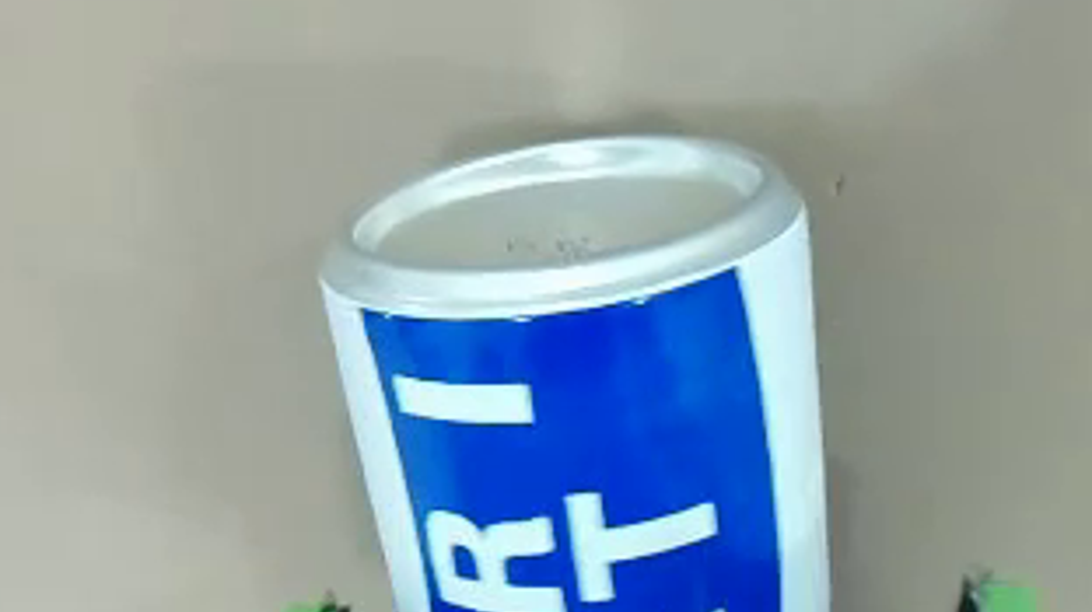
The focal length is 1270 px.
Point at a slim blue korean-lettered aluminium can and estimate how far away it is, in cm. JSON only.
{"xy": [572, 319], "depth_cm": 11.3}
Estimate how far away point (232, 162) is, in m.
0.172
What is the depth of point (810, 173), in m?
0.153
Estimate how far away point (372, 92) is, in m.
0.163
